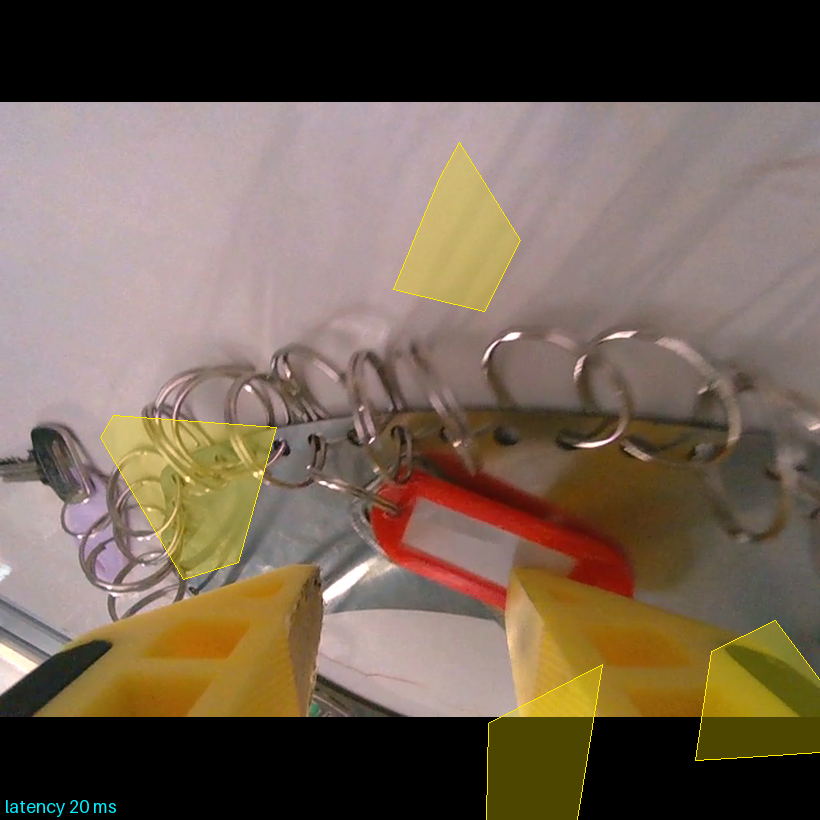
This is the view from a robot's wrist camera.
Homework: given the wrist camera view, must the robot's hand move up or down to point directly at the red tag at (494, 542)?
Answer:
Up.
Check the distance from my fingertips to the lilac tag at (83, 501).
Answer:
11.9 cm.
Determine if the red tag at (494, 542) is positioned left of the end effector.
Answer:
No.
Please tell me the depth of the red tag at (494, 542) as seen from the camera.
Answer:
9.0 cm.
